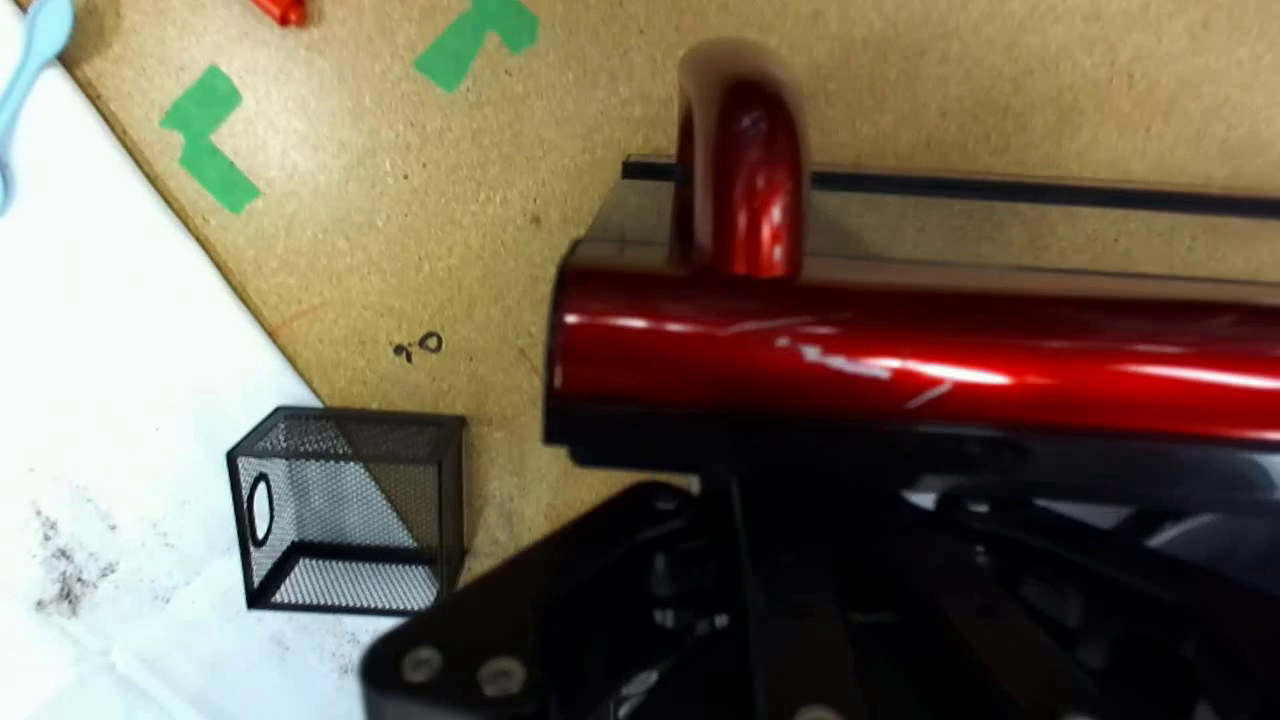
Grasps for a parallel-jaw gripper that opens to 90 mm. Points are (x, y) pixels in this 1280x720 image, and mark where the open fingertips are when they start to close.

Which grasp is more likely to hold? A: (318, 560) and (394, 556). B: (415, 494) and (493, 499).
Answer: B

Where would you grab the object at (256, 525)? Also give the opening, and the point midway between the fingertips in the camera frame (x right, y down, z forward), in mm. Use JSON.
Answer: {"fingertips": [[344, 470], [389, 398]], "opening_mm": 55, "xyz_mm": [-152, 40, 411]}

